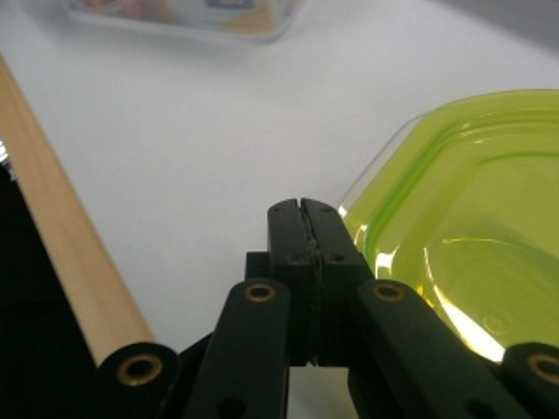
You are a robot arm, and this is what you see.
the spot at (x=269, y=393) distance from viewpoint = 4.9 cm
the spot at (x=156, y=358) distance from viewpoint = 5.6 cm
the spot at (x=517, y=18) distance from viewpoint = 20.7 cm
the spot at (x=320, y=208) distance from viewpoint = 11.1 cm
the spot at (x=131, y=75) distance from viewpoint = 23.9 cm
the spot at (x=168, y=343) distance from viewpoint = 16.0 cm
